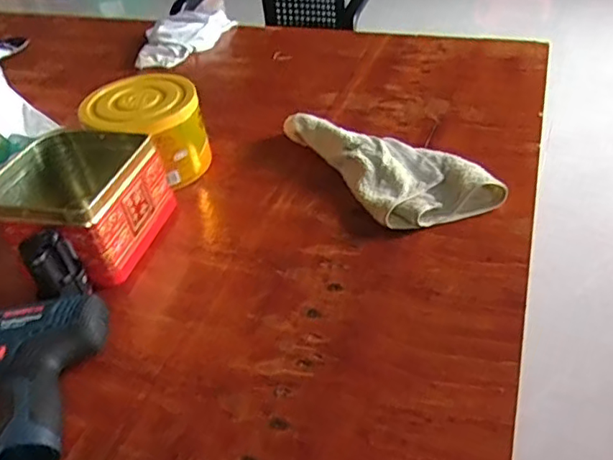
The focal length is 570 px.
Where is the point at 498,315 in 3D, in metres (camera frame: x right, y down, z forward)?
(0.175, 0.078, 0.509)

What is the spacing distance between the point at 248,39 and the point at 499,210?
2.247 feet

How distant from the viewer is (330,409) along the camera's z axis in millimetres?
461

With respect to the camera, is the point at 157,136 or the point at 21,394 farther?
the point at 157,136

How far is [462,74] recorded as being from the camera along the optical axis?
0.856m

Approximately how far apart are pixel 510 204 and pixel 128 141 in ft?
1.450

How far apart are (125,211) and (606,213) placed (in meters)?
1.235

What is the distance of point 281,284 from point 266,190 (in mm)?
159

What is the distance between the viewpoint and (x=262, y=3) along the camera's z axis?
1.519 meters

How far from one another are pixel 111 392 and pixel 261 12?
4.152 ft

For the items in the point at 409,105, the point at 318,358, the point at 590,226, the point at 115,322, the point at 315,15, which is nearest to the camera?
the point at 318,358

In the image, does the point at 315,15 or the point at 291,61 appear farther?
the point at 315,15

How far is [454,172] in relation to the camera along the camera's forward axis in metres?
0.642

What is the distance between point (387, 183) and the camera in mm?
650

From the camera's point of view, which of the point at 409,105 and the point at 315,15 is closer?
the point at 409,105

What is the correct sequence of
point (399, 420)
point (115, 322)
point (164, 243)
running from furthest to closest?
point (164, 243)
point (115, 322)
point (399, 420)

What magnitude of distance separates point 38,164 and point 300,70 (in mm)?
442

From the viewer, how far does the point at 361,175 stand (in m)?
0.666

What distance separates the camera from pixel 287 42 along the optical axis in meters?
1.035

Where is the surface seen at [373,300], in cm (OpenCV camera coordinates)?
(6.4, 6.8, 54.5)

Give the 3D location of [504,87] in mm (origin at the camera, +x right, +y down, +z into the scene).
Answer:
(290, -210, 819)

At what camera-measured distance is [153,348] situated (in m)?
0.530

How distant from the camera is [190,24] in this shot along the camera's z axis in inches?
41.90
